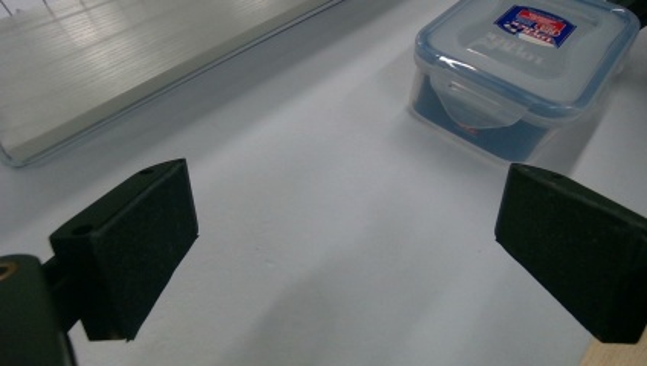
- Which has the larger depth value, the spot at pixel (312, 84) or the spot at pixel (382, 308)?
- The spot at pixel (312, 84).
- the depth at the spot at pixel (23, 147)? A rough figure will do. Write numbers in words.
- One hundred eighty-two millimetres.
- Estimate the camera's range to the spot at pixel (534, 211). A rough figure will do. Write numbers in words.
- Eighty-two millimetres.
